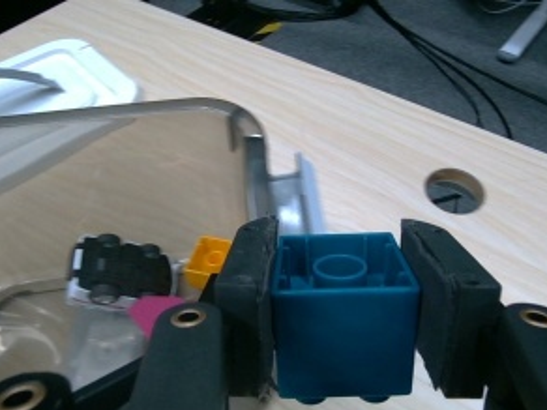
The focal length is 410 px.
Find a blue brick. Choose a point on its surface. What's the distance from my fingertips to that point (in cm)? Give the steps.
Where the fingertips would meet: pixel (336, 248), depth ≈ 11.2 cm
Blue brick: pixel (345, 285), depth ≈ 8.7 cm
Ahead = object depth - fingertip depth = 8.7 - 11.2 = -2.5 cm
Right of the fingertips ≈ 0.0 cm
Down from the fingertips ≈ 0.6 cm
Straight-line distance = √(ahead² + right² + down²) = √((-2.5)² + 0.0² + 0.6²) = 2.6 cm
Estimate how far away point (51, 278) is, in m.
0.298
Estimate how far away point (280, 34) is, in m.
1.600
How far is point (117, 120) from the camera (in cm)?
21.0
